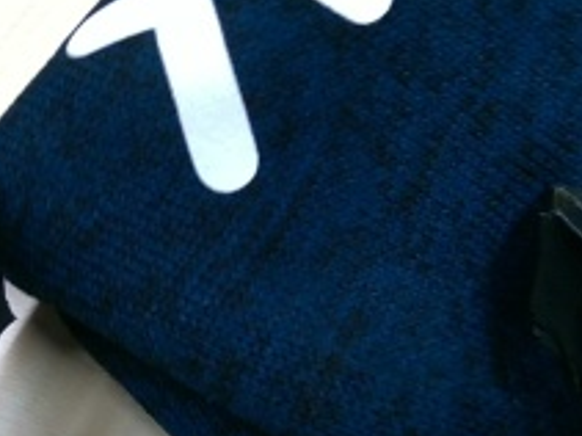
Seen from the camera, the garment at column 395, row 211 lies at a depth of 9.8 cm.
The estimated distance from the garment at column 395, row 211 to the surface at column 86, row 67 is 5.6 cm.
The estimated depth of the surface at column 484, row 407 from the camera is 9.2 cm.
